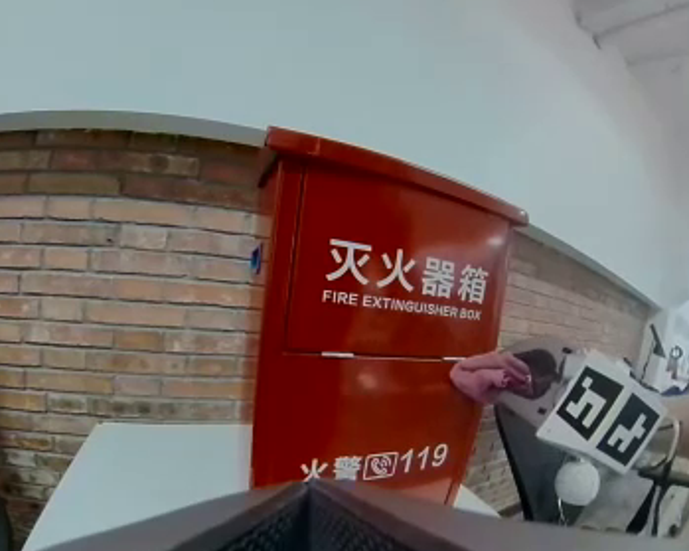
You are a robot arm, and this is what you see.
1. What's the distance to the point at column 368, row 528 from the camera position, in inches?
Roughly 2.6 inches from the viewpoint.
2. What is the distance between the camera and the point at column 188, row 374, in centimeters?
Looks like 63.5 centimeters.
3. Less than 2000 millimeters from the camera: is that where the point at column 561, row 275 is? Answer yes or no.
yes
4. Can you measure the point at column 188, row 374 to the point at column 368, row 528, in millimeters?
Best guess: 707 millimeters.
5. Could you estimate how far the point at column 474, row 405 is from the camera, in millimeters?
Depth: 391 millimeters.
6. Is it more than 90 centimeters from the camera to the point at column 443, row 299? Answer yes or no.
no
